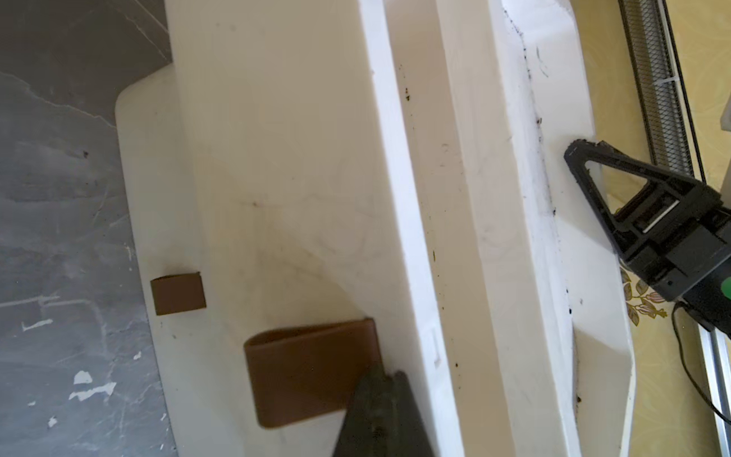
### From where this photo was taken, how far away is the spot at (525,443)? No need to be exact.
about 0.15 m

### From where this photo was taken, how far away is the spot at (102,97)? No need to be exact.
about 0.25 m

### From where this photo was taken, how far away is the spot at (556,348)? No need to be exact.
about 0.14 m

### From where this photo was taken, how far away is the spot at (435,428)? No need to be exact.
about 0.09 m

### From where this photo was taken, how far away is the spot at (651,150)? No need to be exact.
about 0.56 m

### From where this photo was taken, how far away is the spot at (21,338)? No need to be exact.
about 0.21 m

